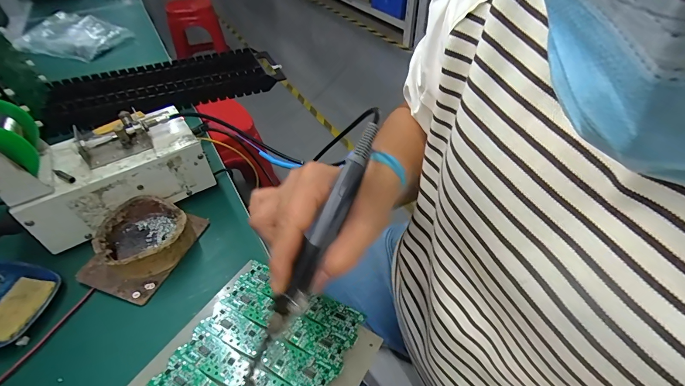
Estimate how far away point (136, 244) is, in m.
0.327
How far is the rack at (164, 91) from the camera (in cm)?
59.3
